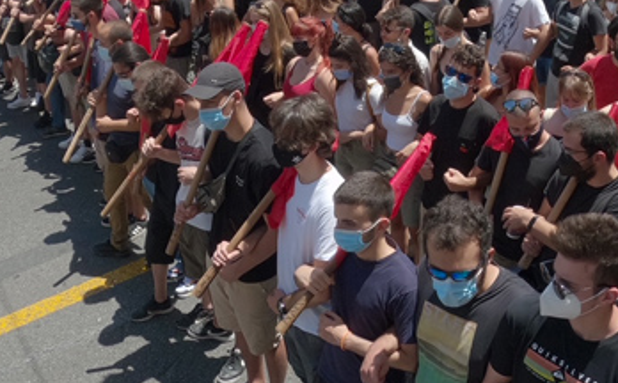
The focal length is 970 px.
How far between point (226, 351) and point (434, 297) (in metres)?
2.79

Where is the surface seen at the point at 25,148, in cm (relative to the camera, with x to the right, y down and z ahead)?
(-311, -47, 1077)

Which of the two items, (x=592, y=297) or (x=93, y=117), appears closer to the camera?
(x=592, y=297)

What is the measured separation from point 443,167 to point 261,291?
53.5 inches

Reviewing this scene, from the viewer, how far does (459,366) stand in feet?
11.5

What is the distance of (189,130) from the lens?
568 centimetres

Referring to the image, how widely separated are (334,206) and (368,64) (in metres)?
2.64

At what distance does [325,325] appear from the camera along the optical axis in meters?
3.95

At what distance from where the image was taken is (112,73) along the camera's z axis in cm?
719

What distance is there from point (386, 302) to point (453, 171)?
5.57 feet

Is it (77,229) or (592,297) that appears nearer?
(592,297)

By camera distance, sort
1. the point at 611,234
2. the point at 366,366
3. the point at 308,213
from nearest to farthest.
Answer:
the point at 611,234, the point at 366,366, the point at 308,213

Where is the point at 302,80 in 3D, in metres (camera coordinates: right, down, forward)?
(-0.04, -0.76, 6.74)

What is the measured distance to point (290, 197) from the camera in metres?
4.74

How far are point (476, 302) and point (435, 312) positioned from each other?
0.56 ft

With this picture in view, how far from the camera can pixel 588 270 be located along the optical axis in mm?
3003

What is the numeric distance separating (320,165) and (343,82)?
6.72 feet

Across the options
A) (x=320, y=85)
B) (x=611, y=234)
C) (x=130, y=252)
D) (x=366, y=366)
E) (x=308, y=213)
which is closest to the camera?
(x=611, y=234)

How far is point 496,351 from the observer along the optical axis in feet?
10.9

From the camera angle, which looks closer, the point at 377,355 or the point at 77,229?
the point at 377,355

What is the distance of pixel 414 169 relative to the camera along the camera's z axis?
5236 millimetres

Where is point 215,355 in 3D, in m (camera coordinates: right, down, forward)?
(-0.59, 1.04, 6.08)

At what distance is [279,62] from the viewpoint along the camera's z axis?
715 centimetres
